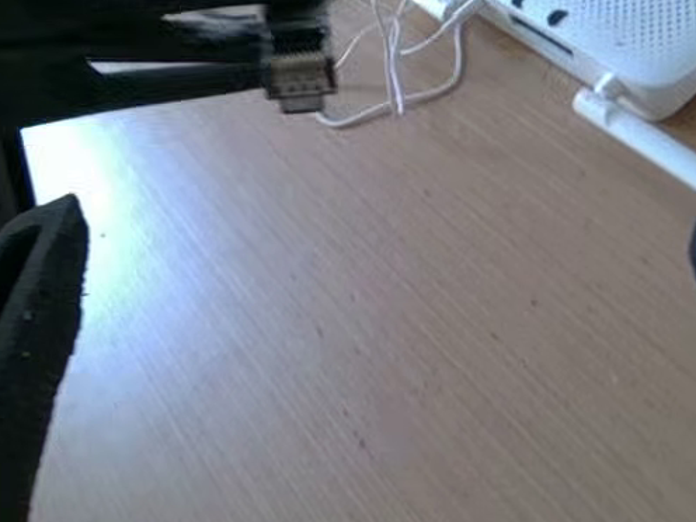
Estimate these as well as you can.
The nearer to the camera, of the surface at 202,173 and the surface at 337,267, is the surface at 337,267.
The surface at 576,270 is at a depth of 17.4 inches.
How much farther the surface at 188,453 is than the surface at 267,18 from the camera: 12.2 inches.
The Euclidean distance from the surface at 456,474 to the surface at 254,460 measures 4.2 inches.
From the viewpoint of this photo, the surface at 254,460 is 18.3 inches away.
From where the picture was taken, the surface at 456,474 is about 16.6 inches away.
